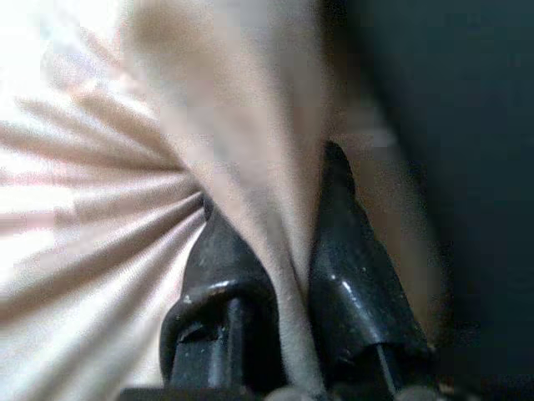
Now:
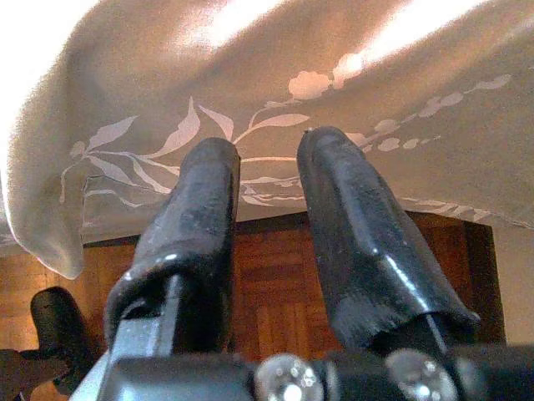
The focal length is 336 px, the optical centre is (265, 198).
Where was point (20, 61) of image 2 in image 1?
out of view
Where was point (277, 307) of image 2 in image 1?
out of view
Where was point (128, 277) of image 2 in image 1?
on the gripper
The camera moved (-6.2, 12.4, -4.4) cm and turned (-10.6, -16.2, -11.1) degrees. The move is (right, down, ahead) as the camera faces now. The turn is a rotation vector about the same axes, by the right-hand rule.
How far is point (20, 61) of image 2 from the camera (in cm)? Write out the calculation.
Same point in image 1: out of view, so can't triangulate
Estimated depth: about 11.9 cm
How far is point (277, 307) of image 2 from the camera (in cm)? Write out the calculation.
Same point in image 1: out of view, so can't triangulate
Estimated depth: about 91.4 cm
